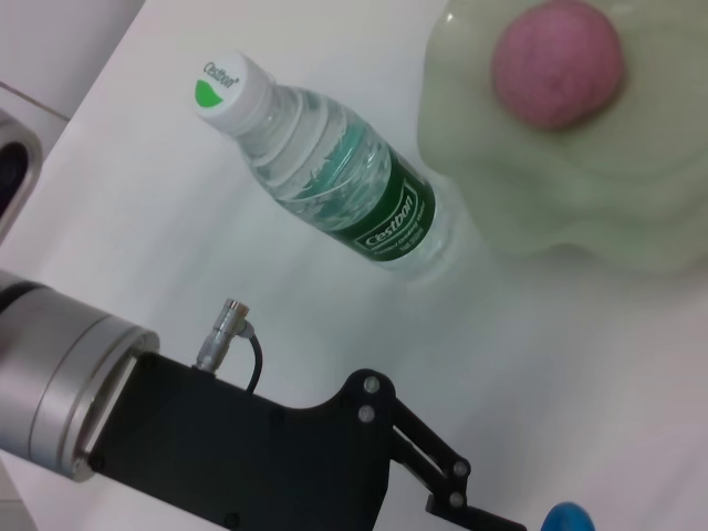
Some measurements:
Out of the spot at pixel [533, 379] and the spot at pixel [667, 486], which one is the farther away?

The spot at pixel [533, 379]

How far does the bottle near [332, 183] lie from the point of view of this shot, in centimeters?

31.6 centimetres

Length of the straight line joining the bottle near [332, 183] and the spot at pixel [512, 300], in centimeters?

12.5 centimetres

